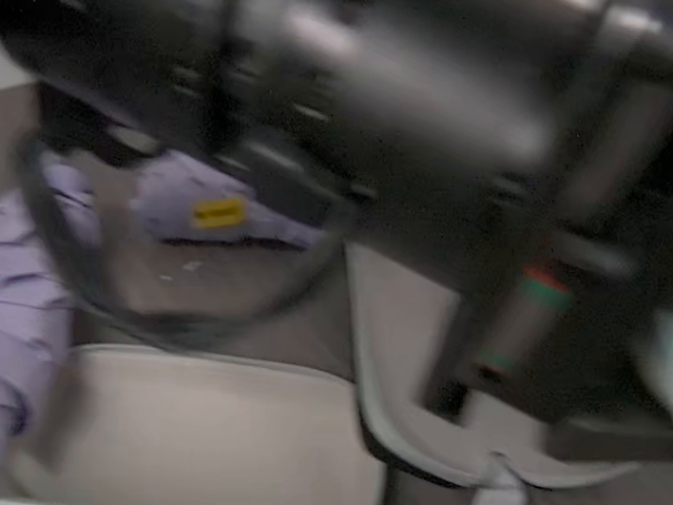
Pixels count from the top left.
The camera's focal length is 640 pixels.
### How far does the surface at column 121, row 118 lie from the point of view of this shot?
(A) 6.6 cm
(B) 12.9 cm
B

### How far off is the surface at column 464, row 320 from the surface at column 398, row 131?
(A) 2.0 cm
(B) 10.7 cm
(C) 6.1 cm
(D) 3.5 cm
D

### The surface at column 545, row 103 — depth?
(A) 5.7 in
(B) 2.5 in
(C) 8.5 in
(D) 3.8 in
D

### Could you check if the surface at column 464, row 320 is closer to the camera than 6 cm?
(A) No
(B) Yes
A

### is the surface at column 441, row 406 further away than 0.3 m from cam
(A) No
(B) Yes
A

